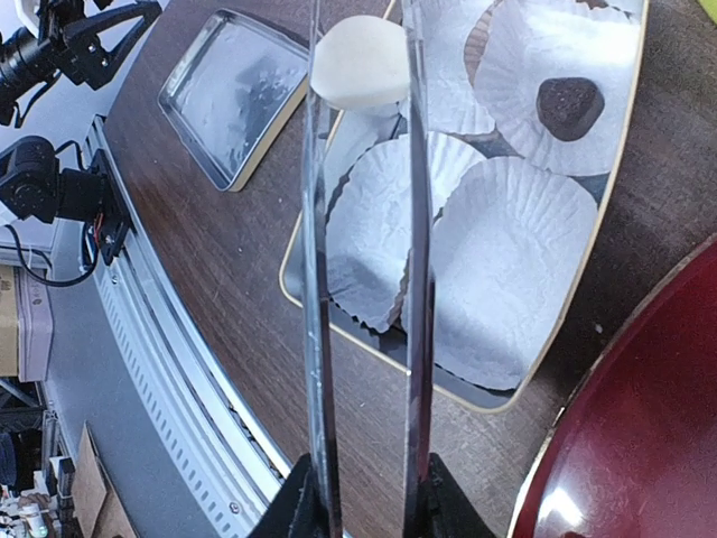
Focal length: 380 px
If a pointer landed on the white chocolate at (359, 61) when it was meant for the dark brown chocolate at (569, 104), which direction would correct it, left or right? right
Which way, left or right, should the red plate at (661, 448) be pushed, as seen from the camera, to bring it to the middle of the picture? left
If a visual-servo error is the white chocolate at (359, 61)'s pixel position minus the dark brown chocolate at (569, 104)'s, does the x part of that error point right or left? left
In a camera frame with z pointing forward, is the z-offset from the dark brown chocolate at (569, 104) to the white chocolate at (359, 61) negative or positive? negative
